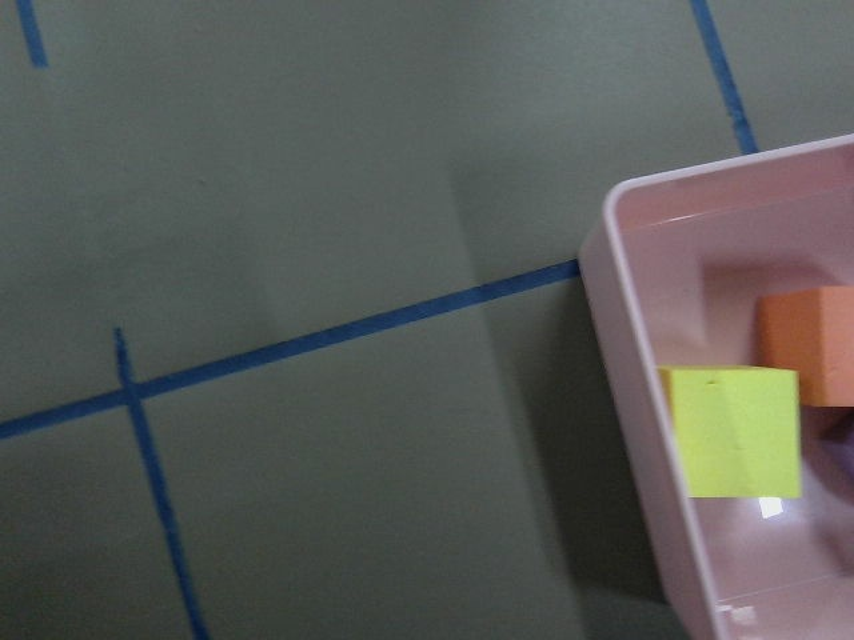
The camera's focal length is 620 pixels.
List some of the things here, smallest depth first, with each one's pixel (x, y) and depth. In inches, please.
- yellow cube: [737, 428]; 12.0 in
- orange cube: [810, 332]; 13.2 in
- pink plastic bin: [675, 268]; 14.4 in

